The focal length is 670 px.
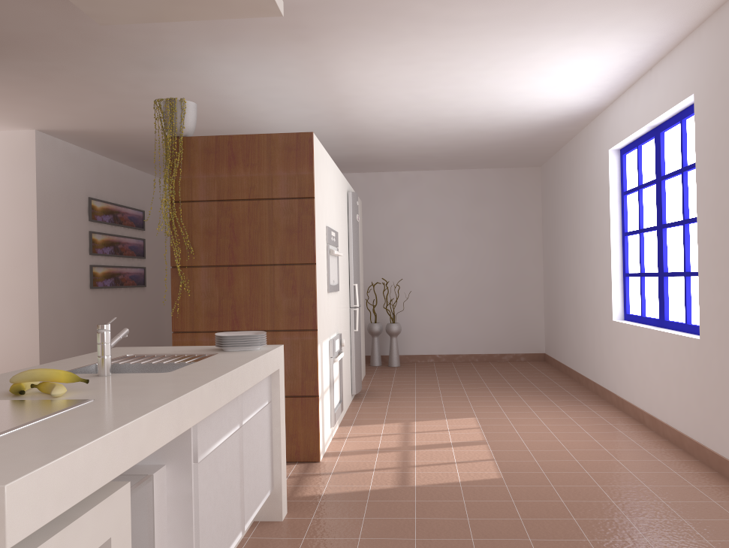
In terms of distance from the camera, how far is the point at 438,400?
5.97 meters

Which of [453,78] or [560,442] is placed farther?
[453,78]

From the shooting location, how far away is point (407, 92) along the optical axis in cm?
502

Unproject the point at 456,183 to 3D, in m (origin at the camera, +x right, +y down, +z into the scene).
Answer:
(1.19, -1.18, 8.66)

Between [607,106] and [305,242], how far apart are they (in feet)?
10.1

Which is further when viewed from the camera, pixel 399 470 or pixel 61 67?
pixel 61 67

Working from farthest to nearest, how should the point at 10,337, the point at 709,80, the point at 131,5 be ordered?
the point at 10,337
the point at 709,80
the point at 131,5

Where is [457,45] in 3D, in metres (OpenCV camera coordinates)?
(0.56, -1.38, 4.02)

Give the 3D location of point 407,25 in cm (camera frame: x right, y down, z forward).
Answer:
(24, -137, 369)

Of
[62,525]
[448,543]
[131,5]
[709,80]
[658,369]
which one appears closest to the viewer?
[62,525]

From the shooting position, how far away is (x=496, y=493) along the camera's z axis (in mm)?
3373

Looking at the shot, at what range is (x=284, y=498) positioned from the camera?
10.2 feet

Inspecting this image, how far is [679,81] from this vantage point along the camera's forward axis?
13.4 ft

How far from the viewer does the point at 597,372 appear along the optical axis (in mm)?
6066

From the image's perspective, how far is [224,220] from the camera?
4078 mm

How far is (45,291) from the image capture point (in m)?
6.07

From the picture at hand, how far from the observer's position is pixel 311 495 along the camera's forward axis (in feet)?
11.2

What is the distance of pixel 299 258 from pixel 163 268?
5382 mm

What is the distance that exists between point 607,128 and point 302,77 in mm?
2677

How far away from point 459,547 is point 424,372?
505 centimetres

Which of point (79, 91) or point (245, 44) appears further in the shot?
point (79, 91)

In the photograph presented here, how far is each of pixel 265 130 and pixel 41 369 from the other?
4.60 metres

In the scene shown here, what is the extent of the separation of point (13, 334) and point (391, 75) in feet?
13.3
